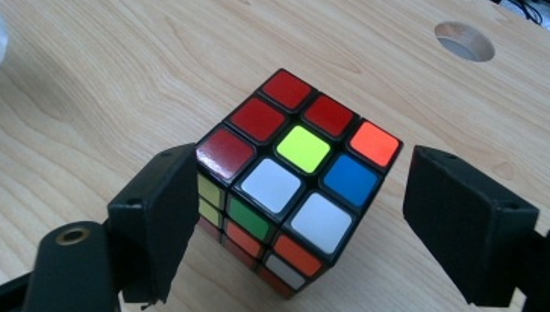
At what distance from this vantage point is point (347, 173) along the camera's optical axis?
0.292ft

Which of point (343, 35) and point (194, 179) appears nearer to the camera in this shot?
point (194, 179)

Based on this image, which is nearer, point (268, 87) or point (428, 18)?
point (268, 87)

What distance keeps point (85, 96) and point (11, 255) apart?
86 millimetres

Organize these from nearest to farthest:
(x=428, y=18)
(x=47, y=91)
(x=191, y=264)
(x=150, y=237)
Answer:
(x=150, y=237) < (x=191, y=264) < (x=47, y=91) < (x=428, y=18)

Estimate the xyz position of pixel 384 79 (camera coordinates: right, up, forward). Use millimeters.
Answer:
(73, 52, 222)

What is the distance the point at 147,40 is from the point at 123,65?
2.7 centimetres

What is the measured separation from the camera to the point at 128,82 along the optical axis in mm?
185

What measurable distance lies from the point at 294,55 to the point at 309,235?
166 mm

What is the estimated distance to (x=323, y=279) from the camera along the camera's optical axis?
0.472 ft

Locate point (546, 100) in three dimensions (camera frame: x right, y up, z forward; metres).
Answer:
(0.196, 0.040, 0.239)

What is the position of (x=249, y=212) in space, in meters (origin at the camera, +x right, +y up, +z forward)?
(-0.007, -0.015, 0.085)

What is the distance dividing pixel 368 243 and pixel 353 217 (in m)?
0.081

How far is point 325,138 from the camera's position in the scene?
0.309 feet

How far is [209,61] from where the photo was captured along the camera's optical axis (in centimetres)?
20.5

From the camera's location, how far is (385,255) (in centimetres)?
15.4

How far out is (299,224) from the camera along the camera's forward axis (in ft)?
0.265

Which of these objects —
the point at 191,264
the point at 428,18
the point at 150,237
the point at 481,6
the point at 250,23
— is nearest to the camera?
the point at 150,237

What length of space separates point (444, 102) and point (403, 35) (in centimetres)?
6.9

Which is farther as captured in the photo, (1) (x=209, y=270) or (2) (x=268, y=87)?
(1) (x=209, y=270)

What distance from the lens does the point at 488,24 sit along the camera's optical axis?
284 millimetres

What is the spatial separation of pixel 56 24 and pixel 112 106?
0.079 metres

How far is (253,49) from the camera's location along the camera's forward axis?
0.217 meters
